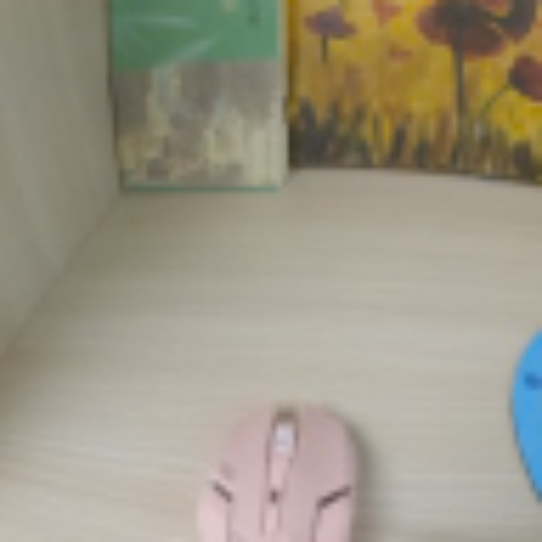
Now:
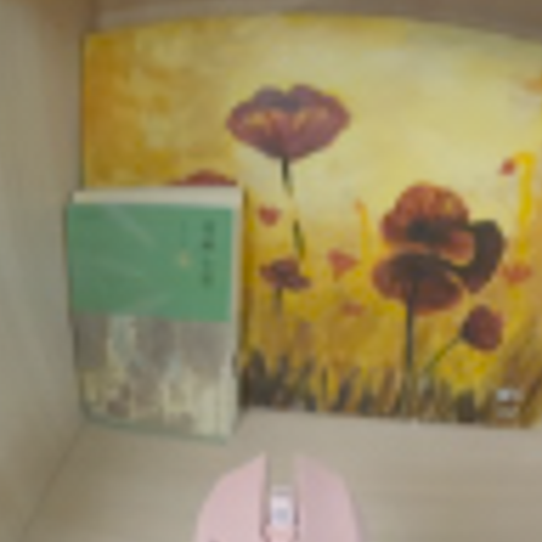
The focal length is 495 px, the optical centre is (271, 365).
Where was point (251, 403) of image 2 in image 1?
[301, 160]
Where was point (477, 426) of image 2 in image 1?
[537, 185]
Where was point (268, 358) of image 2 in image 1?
[317, 107]
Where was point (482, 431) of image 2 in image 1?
out of view
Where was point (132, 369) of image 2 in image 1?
[175, 121]
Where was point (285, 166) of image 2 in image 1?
out of view
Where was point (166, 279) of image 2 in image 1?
[211, 24]
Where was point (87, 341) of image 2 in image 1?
[126, 102]
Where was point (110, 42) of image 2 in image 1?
out of view
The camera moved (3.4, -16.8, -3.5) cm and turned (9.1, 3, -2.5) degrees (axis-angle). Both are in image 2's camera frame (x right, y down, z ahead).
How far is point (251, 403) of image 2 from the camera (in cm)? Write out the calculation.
Match in image 1: (301, 160)
Lens distortion: too large to triangulate
Depth ≈ 52.9 cm
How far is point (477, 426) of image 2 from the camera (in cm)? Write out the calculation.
Match in image 1: (537, 185)
Lens distortion: too large to triangulate
Depth ≈ 50.1 cm
